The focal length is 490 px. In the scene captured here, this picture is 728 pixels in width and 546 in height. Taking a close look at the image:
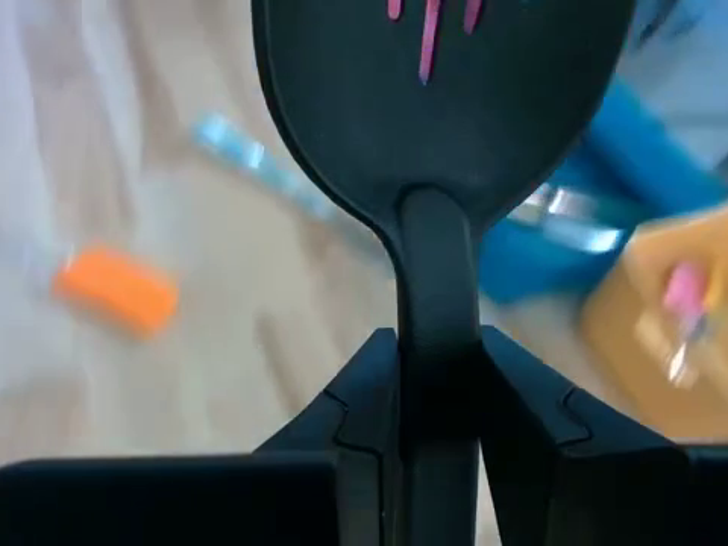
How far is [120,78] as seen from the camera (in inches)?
14.87

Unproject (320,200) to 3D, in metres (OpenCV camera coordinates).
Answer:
(-0.031, -0.052, 0.361)

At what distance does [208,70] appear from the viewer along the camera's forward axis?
413mm

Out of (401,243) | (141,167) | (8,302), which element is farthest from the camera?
(141,167)

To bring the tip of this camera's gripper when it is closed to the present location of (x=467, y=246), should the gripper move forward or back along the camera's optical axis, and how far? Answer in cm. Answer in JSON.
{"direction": "back", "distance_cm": 1.7}

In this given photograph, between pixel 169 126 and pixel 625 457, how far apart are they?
377 mm

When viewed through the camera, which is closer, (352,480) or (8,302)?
(352,480)

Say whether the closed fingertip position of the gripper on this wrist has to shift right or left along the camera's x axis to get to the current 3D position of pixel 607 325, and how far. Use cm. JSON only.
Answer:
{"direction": "right", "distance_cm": 14.8}

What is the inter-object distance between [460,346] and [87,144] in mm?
330

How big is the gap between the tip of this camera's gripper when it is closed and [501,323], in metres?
0.246

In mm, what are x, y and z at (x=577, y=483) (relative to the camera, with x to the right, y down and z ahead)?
(25, 24, 55)

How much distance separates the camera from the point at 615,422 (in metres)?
0.065

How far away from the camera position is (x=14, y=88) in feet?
1.123

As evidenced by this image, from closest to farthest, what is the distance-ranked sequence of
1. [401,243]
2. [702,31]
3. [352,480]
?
[352,480] → [401,243] → [702,31]

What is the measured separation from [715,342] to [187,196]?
421mm

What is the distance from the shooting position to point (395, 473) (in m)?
0.073

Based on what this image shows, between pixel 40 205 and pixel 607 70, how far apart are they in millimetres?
309

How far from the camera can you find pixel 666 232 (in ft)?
1.133

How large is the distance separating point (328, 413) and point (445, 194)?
0.156 ft

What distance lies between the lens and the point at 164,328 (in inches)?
10.78

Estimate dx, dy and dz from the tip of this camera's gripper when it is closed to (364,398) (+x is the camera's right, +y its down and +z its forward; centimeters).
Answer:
(-1.7, 0.1, -3.6)

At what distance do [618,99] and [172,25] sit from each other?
42.4cm

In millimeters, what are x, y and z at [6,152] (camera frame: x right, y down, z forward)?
(-217, -73, 312)

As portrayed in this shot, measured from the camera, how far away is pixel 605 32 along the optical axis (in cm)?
10.0

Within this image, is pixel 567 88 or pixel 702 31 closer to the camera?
pixel 567 88

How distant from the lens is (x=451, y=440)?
84mm

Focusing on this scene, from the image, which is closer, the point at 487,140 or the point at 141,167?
the point at 487,140
